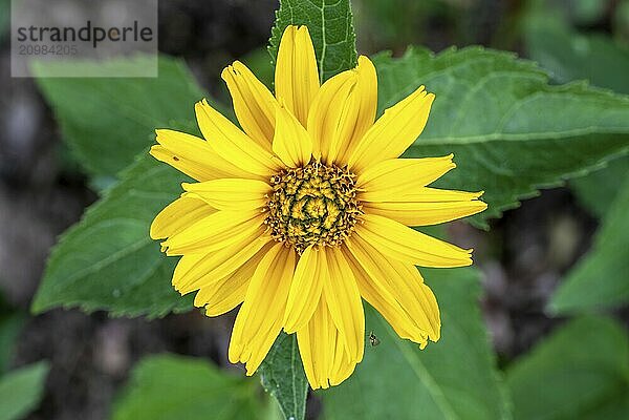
Not the length, the width: how wide is the yellow petal at pixel (x=262, y=308)? A rough figure will do.
Answer:
7 mm.
What's the yellow flower's width? A rough figure will do.
Answer:
62 mm.
Say how far the yellow petal at pixel (x=262, y=308) is from the green leaf at pixel (x=118, y=110). A rough figure will do.
Answer:
103 mm.
Please tell me how long the yellow petal at pixel (x=262, y=308) is. A rough figure will do.
Answer:
24 mm.
So which is further, the green leaf at pixel (x=118, y=110) or the yellow flower?
Answer:
The green leaf.
